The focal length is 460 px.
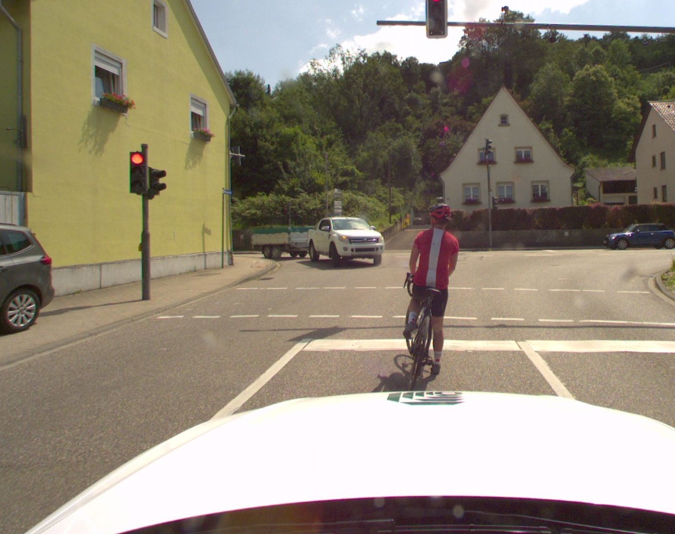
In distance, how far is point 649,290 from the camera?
29.4 ft

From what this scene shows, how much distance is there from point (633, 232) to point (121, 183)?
917 inches

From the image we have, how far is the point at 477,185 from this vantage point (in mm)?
33353

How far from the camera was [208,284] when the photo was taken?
13.0 metres

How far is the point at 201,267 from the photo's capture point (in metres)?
16.5

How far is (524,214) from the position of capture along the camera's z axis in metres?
27.4

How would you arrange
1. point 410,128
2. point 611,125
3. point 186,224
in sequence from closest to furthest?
point 186,224, point 611,125, point 410,128

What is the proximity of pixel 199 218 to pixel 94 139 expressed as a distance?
187 inches

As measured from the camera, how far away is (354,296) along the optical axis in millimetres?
9609

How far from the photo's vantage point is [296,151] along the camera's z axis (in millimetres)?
43232

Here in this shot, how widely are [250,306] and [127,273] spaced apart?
5.42 metres

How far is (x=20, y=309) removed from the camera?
8.03m

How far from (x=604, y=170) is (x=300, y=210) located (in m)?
35.9

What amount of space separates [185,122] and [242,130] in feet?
93.9

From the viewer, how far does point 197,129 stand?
1656 cm

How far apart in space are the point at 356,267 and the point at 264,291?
18.1 feet

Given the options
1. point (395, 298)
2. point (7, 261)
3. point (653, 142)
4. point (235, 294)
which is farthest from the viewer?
point (653, 142)

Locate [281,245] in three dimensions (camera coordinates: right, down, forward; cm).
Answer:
(-249, -110, 2289)

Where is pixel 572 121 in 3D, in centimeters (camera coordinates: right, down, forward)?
(3525, -2137, 6222)

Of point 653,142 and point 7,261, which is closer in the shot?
point 7,261

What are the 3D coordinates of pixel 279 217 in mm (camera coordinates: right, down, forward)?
(-3941, -3601, 34410)

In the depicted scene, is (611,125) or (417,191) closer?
(417,191)
